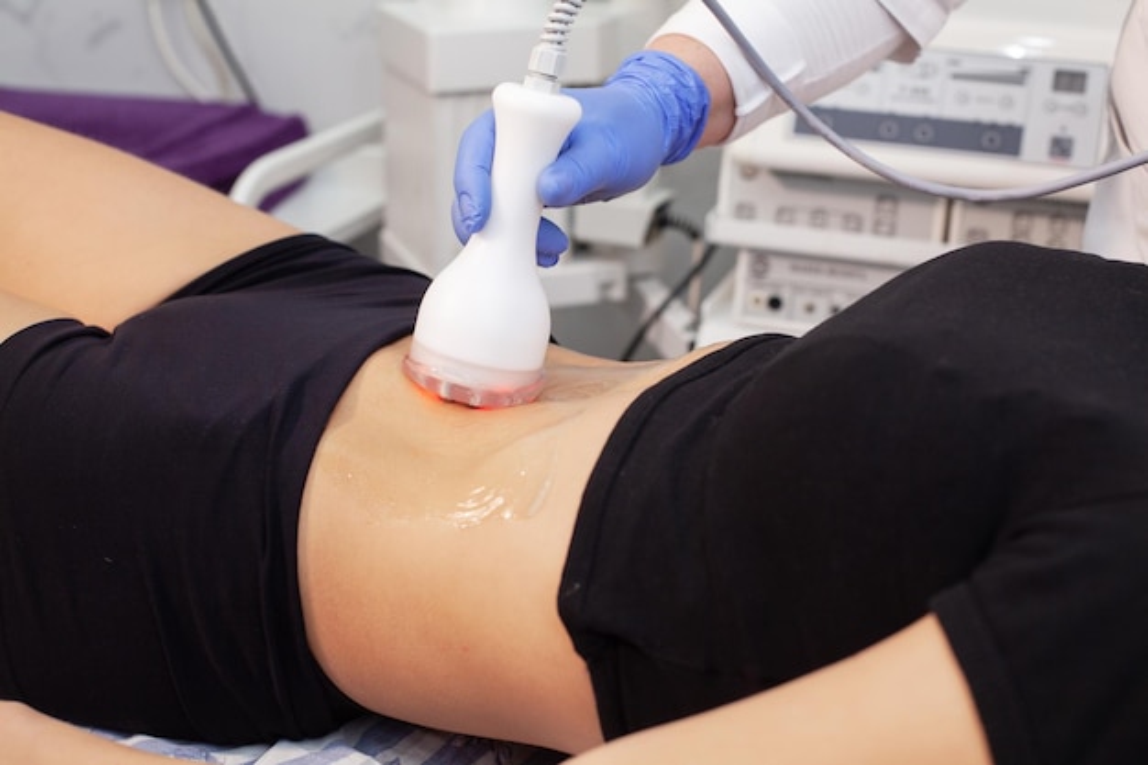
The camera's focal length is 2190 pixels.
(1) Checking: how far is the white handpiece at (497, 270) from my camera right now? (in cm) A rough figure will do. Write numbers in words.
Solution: one hundred thirty-three centimetres
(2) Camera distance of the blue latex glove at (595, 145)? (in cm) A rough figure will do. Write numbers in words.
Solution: one hundred thirty-eight centimetres
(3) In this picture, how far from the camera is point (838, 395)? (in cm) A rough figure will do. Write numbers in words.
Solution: one hundred seventeen centimetres
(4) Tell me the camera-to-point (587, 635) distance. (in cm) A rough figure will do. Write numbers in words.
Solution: one hundred twenty-four centimetres
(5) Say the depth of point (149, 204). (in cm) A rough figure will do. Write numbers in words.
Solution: one hundred fifty-six centimetres
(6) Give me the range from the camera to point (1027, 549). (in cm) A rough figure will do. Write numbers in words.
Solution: one hundred ten centimetres
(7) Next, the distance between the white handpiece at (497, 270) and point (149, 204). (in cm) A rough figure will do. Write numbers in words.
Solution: thirty-five centimetres
